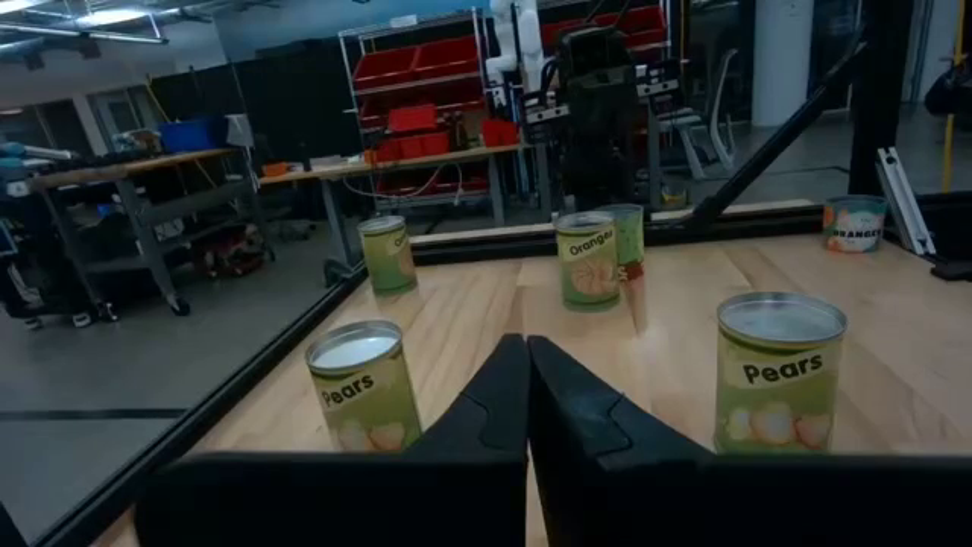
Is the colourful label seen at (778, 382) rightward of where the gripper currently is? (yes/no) Yes
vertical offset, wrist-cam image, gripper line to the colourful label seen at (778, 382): Down 9.3 centimetres
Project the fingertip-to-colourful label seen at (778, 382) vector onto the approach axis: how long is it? 14.2 centimetres
